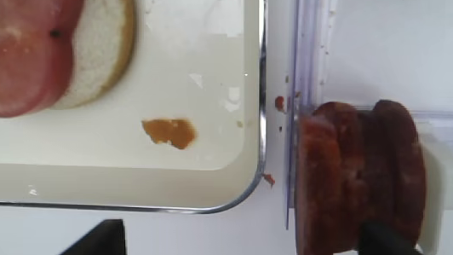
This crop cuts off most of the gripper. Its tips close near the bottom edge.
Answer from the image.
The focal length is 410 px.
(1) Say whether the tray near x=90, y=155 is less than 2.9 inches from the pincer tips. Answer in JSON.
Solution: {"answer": false}
